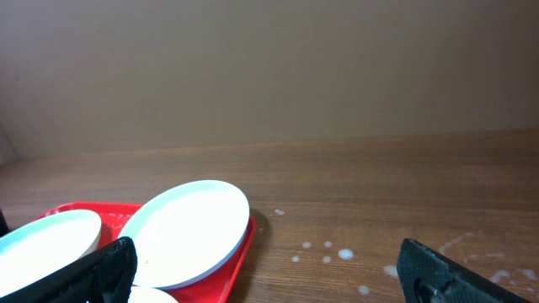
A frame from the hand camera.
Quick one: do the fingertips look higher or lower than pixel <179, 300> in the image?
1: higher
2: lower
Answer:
1: higher
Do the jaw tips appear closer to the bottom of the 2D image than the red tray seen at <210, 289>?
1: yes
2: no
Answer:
2: no
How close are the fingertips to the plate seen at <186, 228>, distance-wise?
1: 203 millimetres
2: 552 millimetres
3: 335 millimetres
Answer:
3: 335 millimetres
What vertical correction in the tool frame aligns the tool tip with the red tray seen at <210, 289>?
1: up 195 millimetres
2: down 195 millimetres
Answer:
2: down 195 millimetres
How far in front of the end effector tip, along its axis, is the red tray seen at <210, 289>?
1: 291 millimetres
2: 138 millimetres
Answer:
2: 138 millimetres
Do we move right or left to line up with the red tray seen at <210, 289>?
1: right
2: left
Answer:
2: left
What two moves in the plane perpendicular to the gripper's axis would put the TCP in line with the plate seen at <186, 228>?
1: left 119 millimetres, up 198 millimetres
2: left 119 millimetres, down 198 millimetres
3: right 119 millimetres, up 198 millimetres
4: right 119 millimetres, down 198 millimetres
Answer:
2: left 119 millimetres, down 198 millimetres
